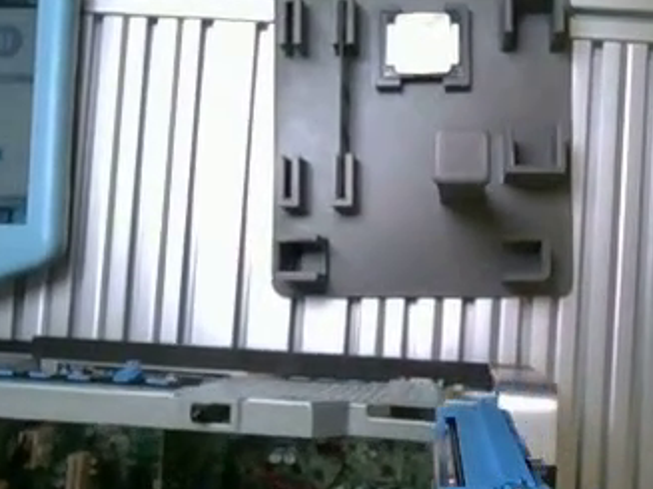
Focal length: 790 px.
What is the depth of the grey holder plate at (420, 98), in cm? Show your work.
Physical span ≈ 20.2 cm
Opposite edges: (276, 142), (570, 142)
Apparent span = 570 - 276 = 294 px
Distance from the camera = focal length · physical span / apparent span = 790 · 20.2 / 294 = 54.3 cm
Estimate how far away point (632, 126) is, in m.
0.552
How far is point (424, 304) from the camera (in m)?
0.549
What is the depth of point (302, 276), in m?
0.507
